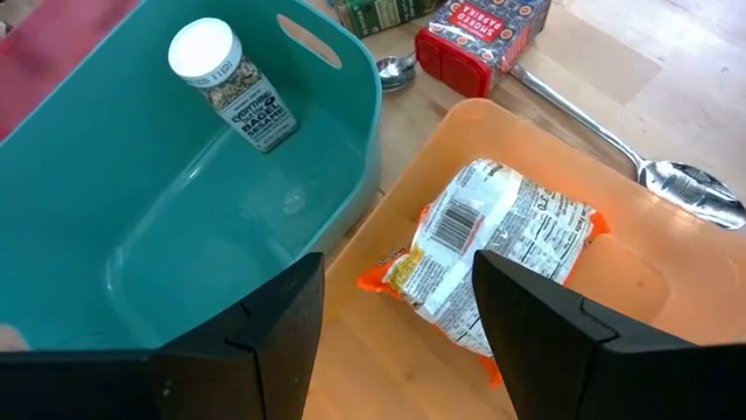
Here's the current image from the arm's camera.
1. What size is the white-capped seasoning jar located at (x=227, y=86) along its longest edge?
4.2 inches
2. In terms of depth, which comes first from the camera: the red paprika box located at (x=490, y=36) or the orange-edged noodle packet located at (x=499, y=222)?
The orange-edged noodle packet
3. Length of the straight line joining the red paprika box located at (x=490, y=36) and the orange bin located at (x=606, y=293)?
7.7 inches
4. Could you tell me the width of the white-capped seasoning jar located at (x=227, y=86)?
1.5 inches
